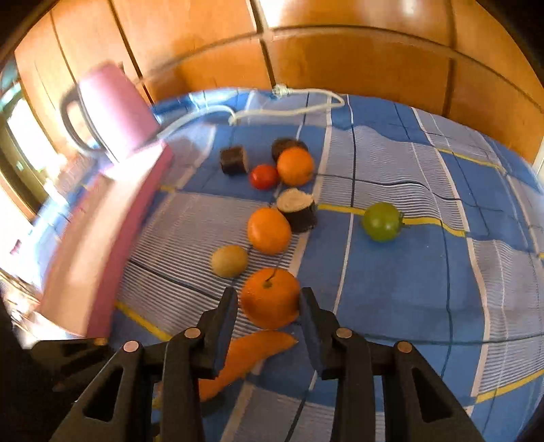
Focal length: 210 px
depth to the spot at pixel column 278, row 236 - 152 mm
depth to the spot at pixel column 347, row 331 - 76 mm
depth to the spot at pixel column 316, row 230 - 172 mm
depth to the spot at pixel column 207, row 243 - 185 mm
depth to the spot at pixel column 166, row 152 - 275 mm
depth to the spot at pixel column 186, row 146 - 298 mm
